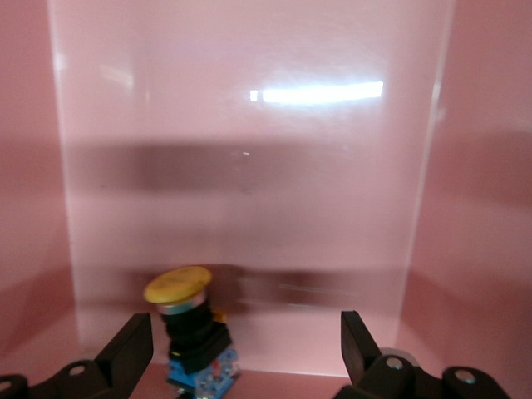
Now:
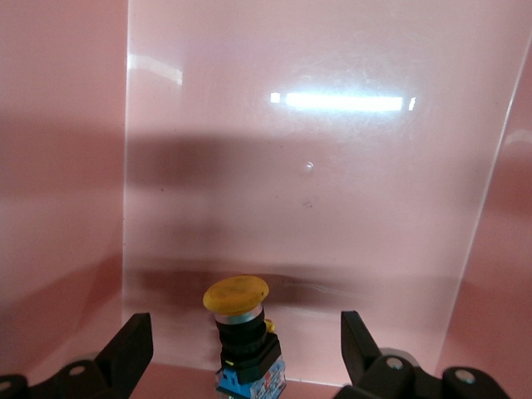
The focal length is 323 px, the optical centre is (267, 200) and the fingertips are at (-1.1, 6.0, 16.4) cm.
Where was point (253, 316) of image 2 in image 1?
[195, 305]
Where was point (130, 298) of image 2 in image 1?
[82, 297]
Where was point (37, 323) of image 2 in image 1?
out of view
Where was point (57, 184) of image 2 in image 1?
out of view
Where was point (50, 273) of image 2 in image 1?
out of view
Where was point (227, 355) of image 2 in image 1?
[173, 346]
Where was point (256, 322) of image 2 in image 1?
[199, 311]
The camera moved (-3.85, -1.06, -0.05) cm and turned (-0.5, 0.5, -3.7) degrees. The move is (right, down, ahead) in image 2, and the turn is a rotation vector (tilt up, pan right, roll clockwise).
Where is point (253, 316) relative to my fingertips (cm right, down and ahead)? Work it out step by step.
Match in image 1: (195, 305)
Lens distortion: small
Corrected for the turn = (195, 305) rotated by (0.5, -0.5, 3.7) degrees = (186, 297)
Shift in x = 186 - 253 = -67 px
Pixels from centre = 186 - 267 = -81 px
Depth = (focal length * move right - pixels from centre * move ahead) / shift = (323 * (-3.85) - (-81) * (-0.05)) / (-67) = (-1243.55 - 4.05) / (-67) = -1247.6 / (-67) = 18.6 cm
Right of the camera = (x - centre x) * depth / focal length = (253 - 267) * 18.6 / 323 = -0.8 cm
Down from the camera = (y - centre y) * depth / focal length = (316 - 200) * 18.6 / 323 = 6.7 cm
From the fingertips = (right, down, depth) - fingertips = (-0.8, 6.7, 18.6) - (-1.1, 6.0, 16.4) = (0.3, 0.7, 2.2) cm
If I closed now, would that point be between the fingertips? no
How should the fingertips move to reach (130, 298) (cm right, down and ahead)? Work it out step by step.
Match in image 1: (82, 297)
Lens distortion: small
Corrected for the turn = (82, 297) rotated by (0.5, -0.5, 3.7) degrees = (73, 282)
Shift in x = 73 - 130 = -57 px
Pixels from centre = 73 - 267 = -194 px
Depth = (focal length * move right - pixels from centre * move ahead) / shift = (323 * (-3.85) - (-194) * (-0.05)) / (-57) = (-1243.55 - 9.7) / (-57) = -1253.25 / (-57) = 22.0 cm
Right of the camera = (x - centre x) * depth / focal length = (130 - 267) * 22.0 / 323 = -9.3 cm
Down from the camera = (y - centre y) * depth / focal length = (298 - 200) * 22.0 / 323 = 6.7 cm
From the fingertips = (right, down, depth) - fingertips = (-9.3, 6.7, 22.0) - (-1.1, 6.0, 16.4) = (-8.2, 0.7, 5.6) cm
If I closed now, would that point be between the fingertips? no
